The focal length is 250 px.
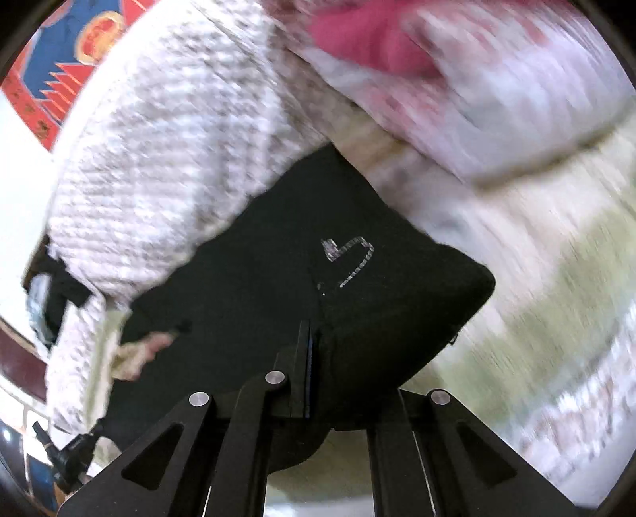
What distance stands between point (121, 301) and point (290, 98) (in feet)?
2.40

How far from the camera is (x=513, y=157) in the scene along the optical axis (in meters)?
0.12

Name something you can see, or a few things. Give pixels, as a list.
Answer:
- pants [279,285]

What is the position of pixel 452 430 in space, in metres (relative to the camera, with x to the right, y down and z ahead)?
(0.039, 0.047, 0.050)

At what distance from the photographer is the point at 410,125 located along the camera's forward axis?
21.7 cm

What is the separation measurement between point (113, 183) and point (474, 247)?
69.2 centimetres

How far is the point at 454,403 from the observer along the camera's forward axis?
0.201 ft

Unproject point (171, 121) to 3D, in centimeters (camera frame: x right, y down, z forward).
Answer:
(-28.4, -28.4, 35.5)

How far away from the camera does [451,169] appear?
0.19 m

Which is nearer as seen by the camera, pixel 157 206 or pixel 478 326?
pixel 478 326

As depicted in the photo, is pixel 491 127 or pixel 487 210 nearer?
pixel 491 127

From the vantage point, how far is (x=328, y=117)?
42.5 cm

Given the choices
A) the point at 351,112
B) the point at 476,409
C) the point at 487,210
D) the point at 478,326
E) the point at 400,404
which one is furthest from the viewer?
the point at 351,112

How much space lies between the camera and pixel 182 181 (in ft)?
1.43

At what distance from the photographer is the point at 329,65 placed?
1.004ft

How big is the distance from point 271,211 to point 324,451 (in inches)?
10.98

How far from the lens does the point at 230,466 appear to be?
0.04 metres
